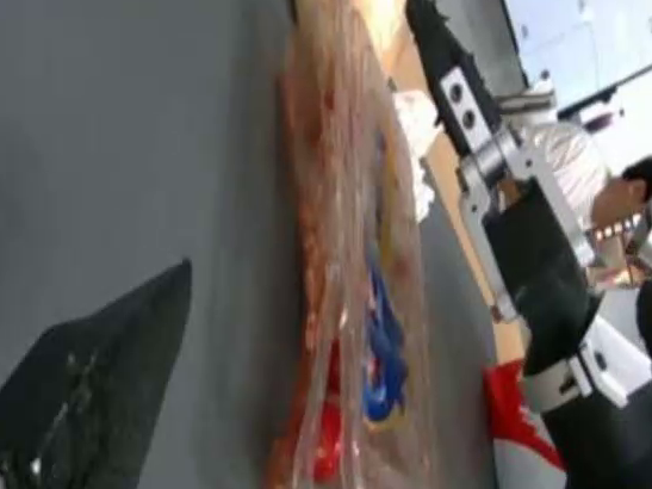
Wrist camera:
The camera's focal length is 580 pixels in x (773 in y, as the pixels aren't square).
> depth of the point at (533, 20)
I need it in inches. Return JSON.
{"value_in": 117.2}
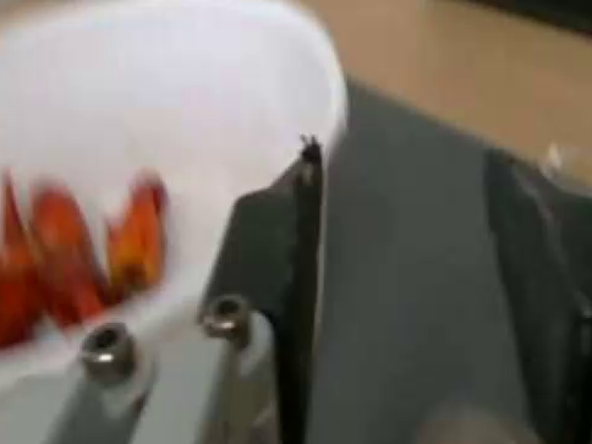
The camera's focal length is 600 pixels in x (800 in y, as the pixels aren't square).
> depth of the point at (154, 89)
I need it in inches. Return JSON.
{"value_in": 14.4}
